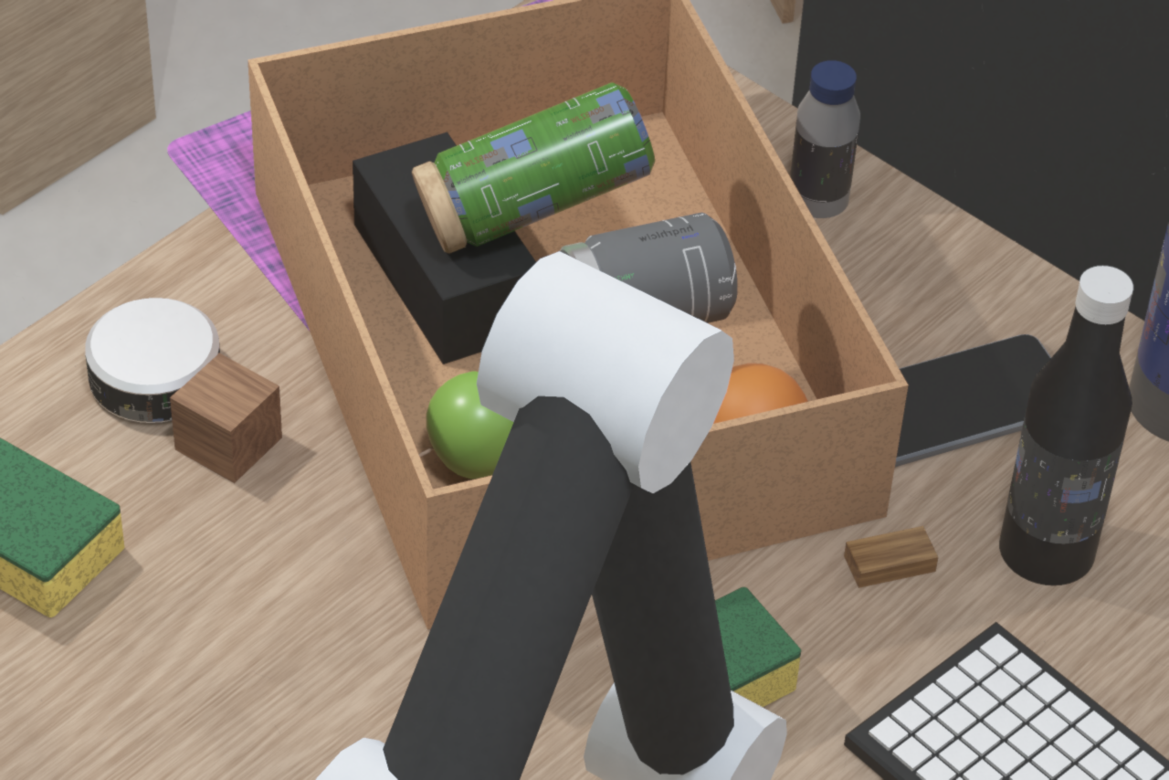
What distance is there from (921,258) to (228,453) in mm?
500

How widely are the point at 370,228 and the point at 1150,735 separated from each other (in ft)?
2.02

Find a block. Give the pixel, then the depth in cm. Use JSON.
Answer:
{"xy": [890, 556], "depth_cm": 186.9}

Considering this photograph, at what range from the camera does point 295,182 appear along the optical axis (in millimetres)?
1933

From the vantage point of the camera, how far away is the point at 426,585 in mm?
1808

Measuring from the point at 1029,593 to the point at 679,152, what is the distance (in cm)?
44.0

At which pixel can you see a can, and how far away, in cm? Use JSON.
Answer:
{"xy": [147, 356], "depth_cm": 193.5}

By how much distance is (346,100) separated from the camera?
2.05 m

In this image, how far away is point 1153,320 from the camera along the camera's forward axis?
191.8 centimetres

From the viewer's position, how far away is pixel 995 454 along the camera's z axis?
195.1 centimetres

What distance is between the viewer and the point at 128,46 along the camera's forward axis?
3.41m

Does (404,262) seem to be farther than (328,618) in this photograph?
Yes

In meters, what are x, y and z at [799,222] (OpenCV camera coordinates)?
(0.136, -0.106, 1.930)

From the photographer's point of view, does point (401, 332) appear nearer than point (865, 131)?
Yes

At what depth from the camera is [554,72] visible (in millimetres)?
2097

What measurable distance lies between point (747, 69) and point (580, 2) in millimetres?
1577

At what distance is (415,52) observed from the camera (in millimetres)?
2041

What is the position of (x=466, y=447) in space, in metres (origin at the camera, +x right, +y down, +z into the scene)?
(-0.072, 0.035, 1.871)

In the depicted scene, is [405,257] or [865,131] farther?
[865,131]
